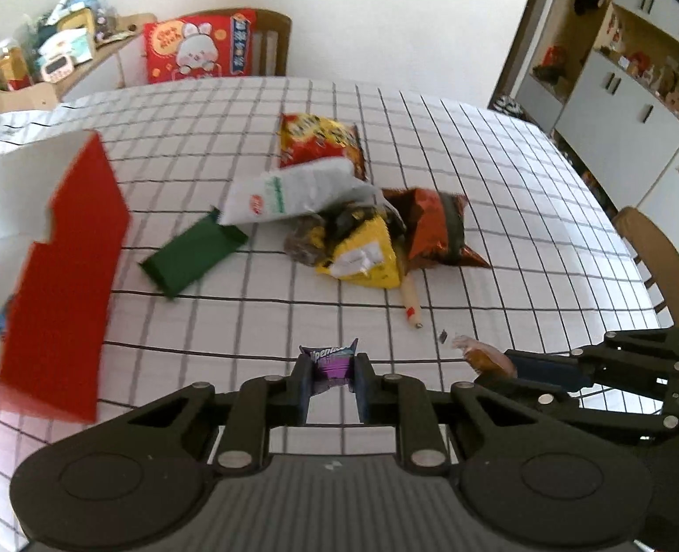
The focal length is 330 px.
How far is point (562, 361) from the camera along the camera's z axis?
5.74 inches

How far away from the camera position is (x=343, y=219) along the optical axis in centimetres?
26.8

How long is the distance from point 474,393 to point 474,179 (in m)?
0.361

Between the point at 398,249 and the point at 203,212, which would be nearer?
the point at 398,249

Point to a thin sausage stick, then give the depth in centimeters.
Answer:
[410, 303], 25.7 centimeters

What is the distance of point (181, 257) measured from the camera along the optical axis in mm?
251

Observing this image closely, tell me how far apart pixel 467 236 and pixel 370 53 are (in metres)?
0.976

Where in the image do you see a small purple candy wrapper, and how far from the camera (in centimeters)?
(331, 362), 14.0 centimeters

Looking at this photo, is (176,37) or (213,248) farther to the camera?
(176,37)

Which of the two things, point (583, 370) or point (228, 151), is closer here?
point (583, 370)

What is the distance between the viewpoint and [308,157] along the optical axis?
0.921 feet

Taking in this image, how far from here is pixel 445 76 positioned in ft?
3.407

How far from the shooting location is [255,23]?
30.73 inches

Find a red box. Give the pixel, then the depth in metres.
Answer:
[63, 290], 0.159 metres

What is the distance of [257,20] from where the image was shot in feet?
2.547

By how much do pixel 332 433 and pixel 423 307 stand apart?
12.7 centimetres

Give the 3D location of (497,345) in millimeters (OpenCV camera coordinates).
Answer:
(136, 59, 255)

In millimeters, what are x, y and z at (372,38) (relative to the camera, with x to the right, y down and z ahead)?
(116, -812, 913)

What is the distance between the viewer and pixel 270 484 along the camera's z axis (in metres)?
0.051

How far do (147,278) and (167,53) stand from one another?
2.961 feet

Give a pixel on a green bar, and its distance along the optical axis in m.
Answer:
(193, 254), 0.255 m
